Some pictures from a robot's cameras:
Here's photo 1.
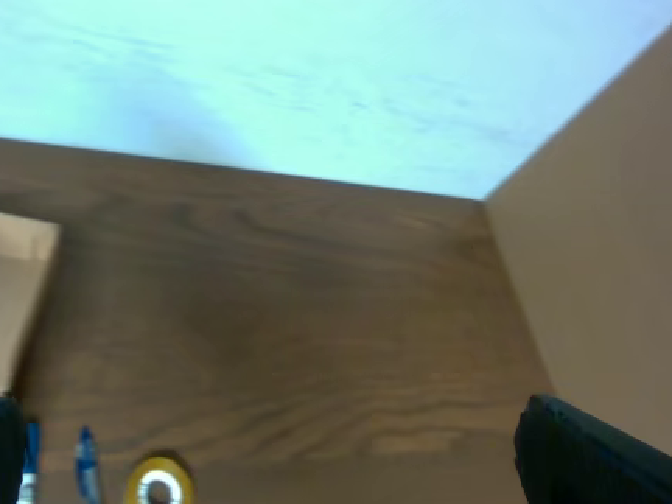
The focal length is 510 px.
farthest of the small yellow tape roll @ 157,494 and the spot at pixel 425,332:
The spot at pixel 425,332
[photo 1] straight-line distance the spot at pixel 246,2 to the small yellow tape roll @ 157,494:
0.439 meters
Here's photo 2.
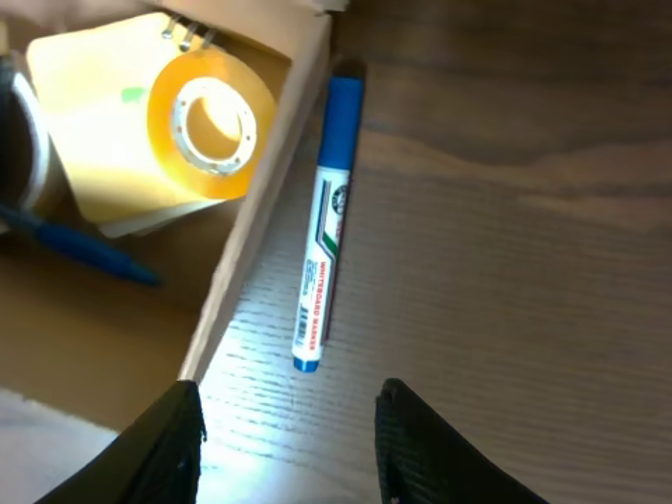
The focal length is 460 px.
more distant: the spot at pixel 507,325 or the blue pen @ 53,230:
The spot at pixel 507,325
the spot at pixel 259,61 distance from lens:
0.200 meters
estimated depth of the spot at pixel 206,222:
0.216 meters
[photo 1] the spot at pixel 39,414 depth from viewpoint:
0.397 meters
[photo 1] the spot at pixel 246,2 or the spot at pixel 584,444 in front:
The spot at pixel 584,444
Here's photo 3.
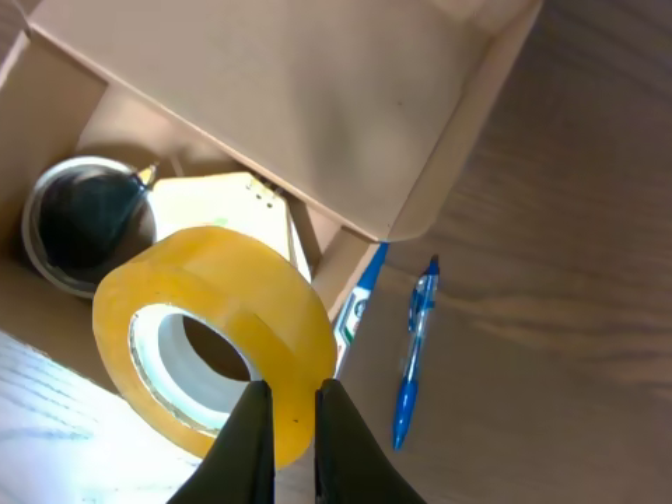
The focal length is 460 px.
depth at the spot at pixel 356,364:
0.334 meters
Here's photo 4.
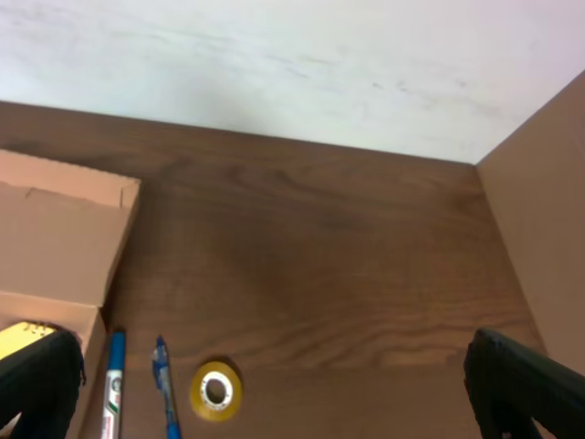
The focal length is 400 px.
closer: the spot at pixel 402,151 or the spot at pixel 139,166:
The spot at pixel 139,166
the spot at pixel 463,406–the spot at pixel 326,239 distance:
0.273 meters
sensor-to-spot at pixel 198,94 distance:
0.547 meters
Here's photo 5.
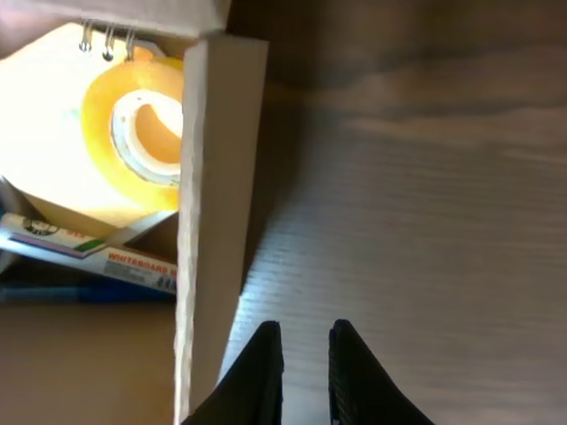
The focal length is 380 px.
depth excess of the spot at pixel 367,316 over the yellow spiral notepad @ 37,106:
0.040 meters
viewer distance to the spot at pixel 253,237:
0.194 meters
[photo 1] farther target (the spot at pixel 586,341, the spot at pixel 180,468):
The spot at pixel 586,341
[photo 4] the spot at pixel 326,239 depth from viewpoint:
0.568 meters
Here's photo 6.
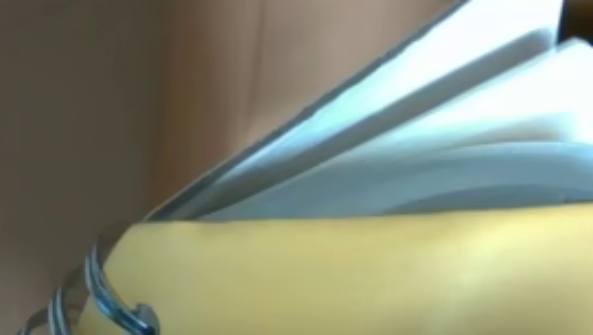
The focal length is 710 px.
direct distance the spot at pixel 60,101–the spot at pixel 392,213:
0.132 meters
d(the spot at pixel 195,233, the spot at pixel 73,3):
0.129 meters
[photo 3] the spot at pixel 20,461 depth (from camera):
0.313 meters
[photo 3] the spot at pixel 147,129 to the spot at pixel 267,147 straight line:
0.125 meters
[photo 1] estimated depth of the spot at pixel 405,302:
0.635 meters
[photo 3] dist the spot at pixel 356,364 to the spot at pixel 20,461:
0.259 meters
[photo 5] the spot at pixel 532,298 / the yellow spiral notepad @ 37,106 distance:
0.258 meters
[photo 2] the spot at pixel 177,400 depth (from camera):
0.079 meters
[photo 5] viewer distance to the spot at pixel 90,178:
0.180 meters
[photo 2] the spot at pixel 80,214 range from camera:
0.209 meters
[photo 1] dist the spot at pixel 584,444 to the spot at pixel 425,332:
0.549 meters
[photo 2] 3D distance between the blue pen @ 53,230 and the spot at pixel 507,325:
0.222 meters
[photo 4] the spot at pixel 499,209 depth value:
0.694 meters
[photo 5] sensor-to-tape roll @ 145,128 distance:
0.170 meters
